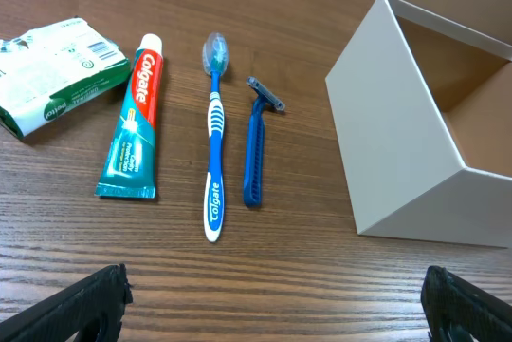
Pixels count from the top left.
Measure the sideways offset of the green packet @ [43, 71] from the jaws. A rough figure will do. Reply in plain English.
Should be 145 mm to the left.
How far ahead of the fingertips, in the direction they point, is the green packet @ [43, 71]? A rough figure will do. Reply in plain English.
Looks like 126 mm.
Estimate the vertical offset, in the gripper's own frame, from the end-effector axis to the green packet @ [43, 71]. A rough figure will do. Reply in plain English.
I'd say 45 mm up.
